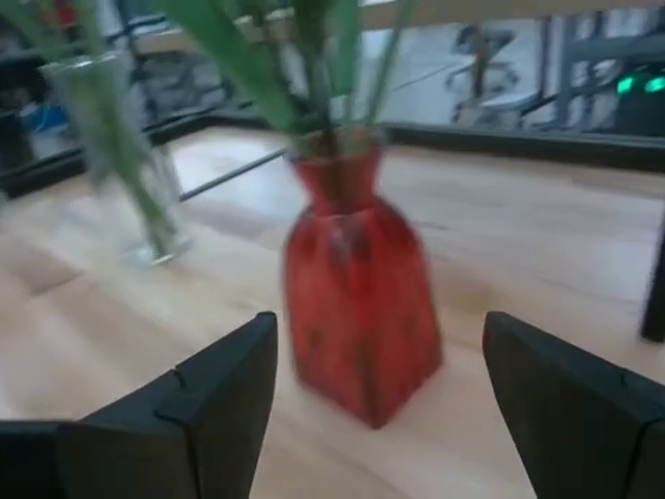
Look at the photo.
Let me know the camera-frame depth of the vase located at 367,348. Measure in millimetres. 168 mm
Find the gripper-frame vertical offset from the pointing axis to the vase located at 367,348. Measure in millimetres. 37 mm down
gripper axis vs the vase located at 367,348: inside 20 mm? no
